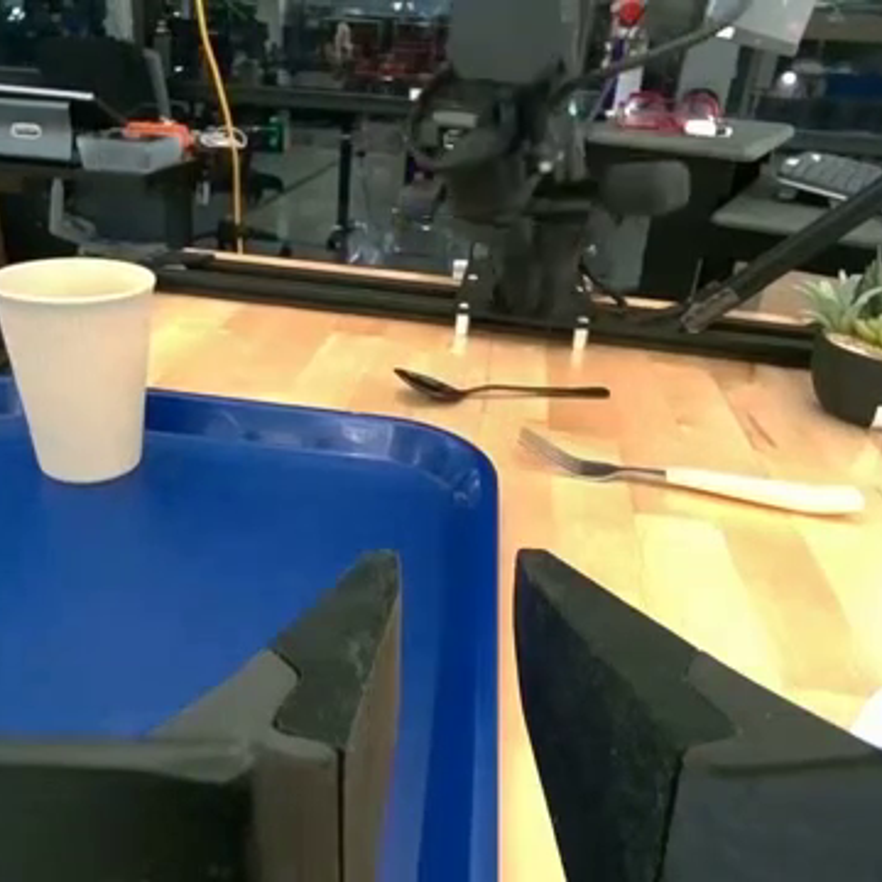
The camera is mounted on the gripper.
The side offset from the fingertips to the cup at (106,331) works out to 15 cm left.
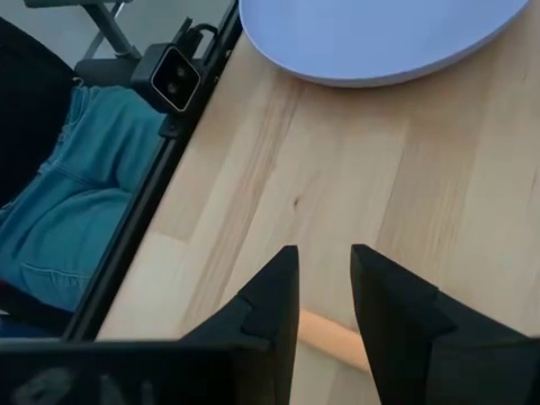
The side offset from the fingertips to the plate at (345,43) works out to 3 cm right.
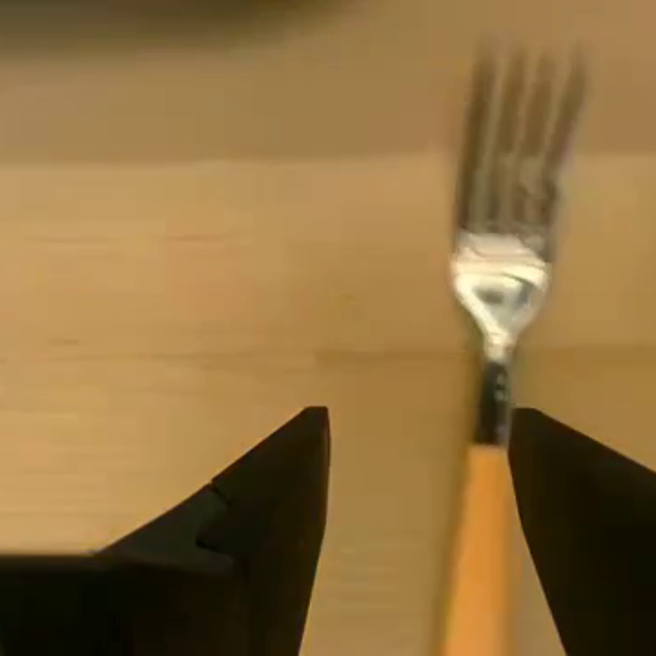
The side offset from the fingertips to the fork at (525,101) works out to 3 cm right.
